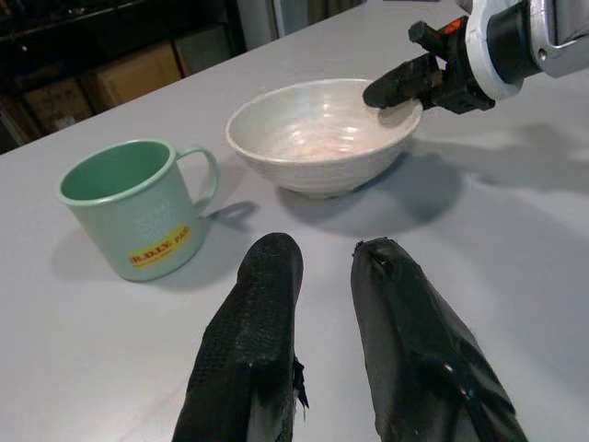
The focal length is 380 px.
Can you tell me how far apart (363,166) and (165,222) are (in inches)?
5.68

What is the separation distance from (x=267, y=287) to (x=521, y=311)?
0.208 metres

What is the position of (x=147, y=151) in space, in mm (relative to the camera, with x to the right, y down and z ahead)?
(-114, -54, 288)

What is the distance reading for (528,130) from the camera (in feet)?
1.193

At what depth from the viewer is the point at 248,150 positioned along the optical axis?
1.083 ft

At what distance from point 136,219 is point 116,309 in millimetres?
70

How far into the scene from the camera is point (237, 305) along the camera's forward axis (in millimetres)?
67

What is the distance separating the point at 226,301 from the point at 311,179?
0.213 meters

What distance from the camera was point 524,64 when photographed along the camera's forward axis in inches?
9.09

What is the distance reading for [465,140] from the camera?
14.34 inches

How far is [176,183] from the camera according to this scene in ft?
0.863

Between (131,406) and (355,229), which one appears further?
(355,229)

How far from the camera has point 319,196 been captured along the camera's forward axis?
31.6cm

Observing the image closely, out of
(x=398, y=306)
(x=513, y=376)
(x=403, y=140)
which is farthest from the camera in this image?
(x=403, y=140)

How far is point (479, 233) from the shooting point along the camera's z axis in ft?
0.890

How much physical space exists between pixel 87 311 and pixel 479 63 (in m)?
0.313

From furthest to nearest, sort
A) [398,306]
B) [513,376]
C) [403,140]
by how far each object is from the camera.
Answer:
[403,140]
[513,376]
[398,306]

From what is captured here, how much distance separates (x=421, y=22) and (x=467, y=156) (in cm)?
14.2

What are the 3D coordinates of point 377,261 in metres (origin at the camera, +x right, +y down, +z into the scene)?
(0.018, 0.009, 0.082)

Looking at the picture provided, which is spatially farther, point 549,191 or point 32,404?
point 549,191

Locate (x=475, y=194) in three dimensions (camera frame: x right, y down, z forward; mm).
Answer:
(145, -22, 304)

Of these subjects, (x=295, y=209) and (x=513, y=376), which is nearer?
(x=513, y=376)

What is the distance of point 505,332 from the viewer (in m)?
0.211
